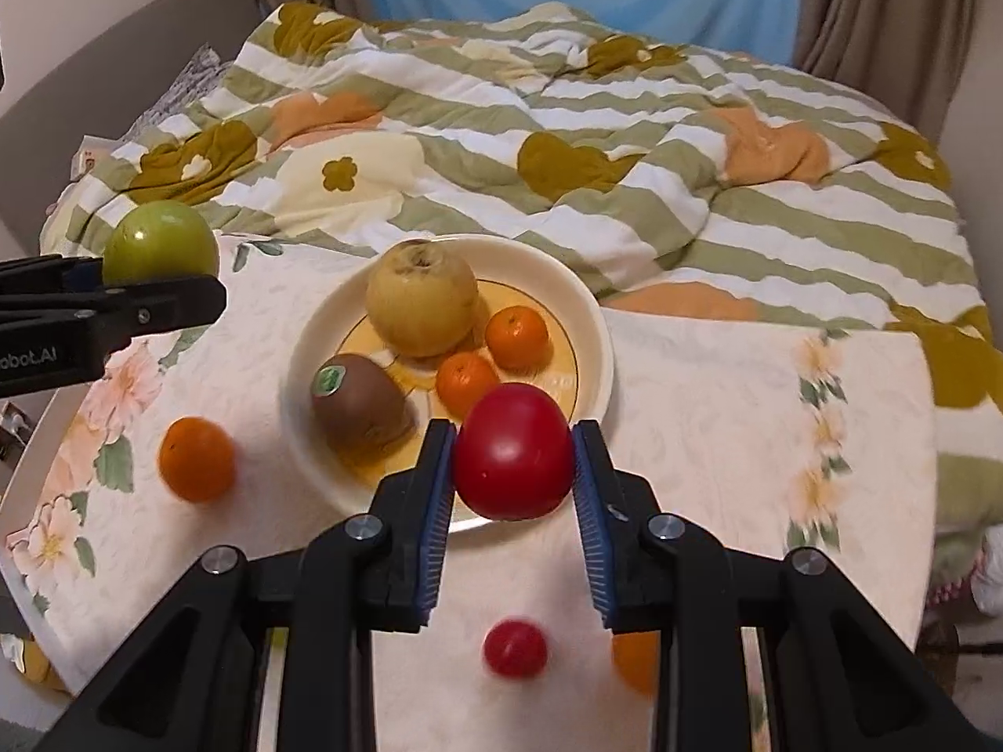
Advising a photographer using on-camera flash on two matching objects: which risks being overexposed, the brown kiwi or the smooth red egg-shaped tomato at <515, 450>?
The smooth red egg-shaped tomato.
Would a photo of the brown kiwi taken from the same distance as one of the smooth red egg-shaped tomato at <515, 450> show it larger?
Yes.
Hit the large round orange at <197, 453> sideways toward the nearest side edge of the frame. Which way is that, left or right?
Left.
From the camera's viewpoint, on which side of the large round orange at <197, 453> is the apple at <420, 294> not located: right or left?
Left.
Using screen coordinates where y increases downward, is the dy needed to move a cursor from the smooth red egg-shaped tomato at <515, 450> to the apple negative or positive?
Negative.
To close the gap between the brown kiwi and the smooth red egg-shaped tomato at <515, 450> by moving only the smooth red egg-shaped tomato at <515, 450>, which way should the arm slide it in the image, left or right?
Left.
